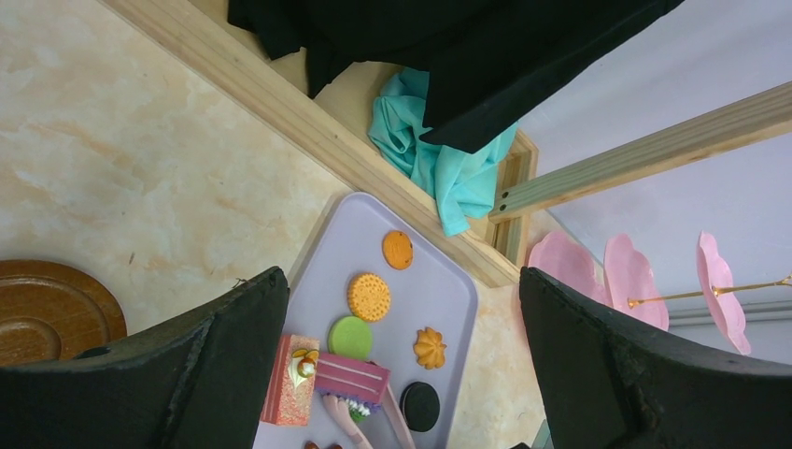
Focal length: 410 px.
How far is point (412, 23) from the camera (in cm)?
32.6
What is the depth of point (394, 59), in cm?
38.3
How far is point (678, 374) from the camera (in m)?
0.065
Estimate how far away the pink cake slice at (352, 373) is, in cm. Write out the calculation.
True size ≈ 3.0 cm
Opposite edges: (346, 397), (356, 360)
Apparent size = sqrt((356 - 346)^2 + (397 - 360)^2) = 38 px
Distance = focal length * true size / apparent size = 410 * 3.0 / 38 = 32.4 cm
